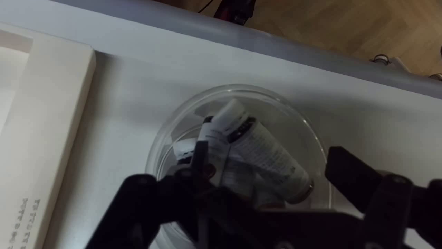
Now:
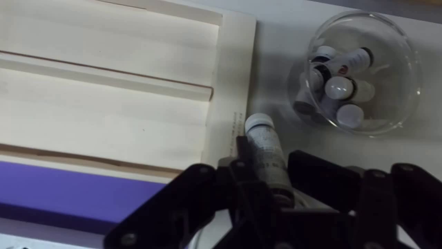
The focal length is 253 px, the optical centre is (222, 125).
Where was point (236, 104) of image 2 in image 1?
[30, 186]
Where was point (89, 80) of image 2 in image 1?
out of view
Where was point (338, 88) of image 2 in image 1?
moved
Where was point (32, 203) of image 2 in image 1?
out of view
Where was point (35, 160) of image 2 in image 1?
out of view
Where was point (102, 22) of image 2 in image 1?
out of view
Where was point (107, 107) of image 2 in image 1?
out of view
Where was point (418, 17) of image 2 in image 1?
[326, 66]
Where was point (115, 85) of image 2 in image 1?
out of view
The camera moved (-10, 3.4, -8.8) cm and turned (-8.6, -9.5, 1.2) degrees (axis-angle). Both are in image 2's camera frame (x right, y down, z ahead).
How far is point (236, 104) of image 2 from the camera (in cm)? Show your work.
Match in image 1: (30, 186)
Lens distortion: small
Corrected for the turn = (30, 186) rotated by (8.6, 9.5, -1.2) degrees = (93, 146)
Disparity in x = 93 - 236 = -143 px
Pixels from centre = 93 - 222 = -129 px
Depth = (focal length * move right - pixels from centre * move ahead) / disparity = (253 * (-10) - (-129) * (-8.8)) / (-143) = (-2530 - 1135.2) / (-143) = -3665.2 / (-143) = 25.6 cm
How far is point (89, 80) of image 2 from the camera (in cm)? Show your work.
Match in image 1: out of view, so can't triangulate
Depth by eye ~ 25.8 cm
